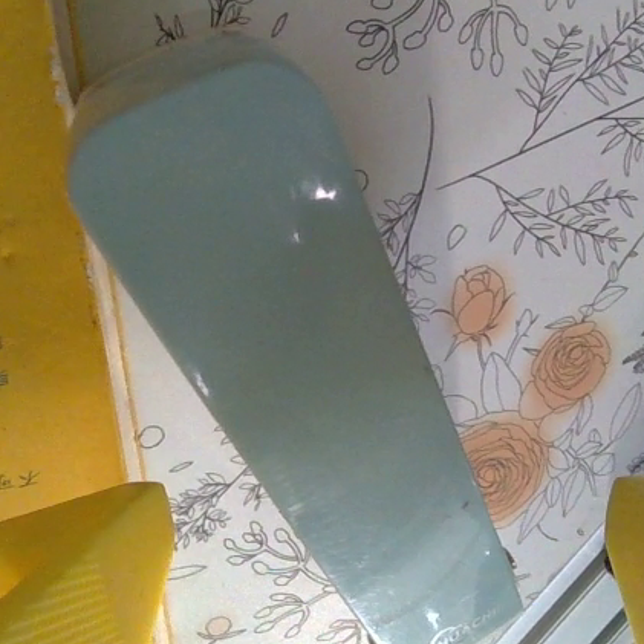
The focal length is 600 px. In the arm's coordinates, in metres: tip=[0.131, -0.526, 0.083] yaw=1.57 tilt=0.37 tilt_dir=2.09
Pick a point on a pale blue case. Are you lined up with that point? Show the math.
Pale blue case: at (274, 349)
Spot straight below the gripper: (378, 485)
Gap right in the picture ≈ -0.016 m
Gap up in the picture ≈ 0.028 m
Picture right, in the arm's axes = (cos(yaw), sin(yaw)) = (cos(1.57), sin(1.57)) = (0.001, 1.000)
Picture up, in the arm's axes = (-sin(yaw), cos(yaw)) = (-1.000, 0.001)
Move = gap right × picture right + gap up × picture up = -0.016 × (0.001, 1.000) + 0.028 × (-1.000, 0.001) = (-0.028, -0.016) m
Goal = tip + move = (0.131, -0.526) + (-0.028, -0.016) = (0.103, -0.542) m
Distance to move = √((-0.028)² + (-0.016)²) = 0.032 m
Lined up (within 0.02 m)? 0.032 ≥ 0.02, so no
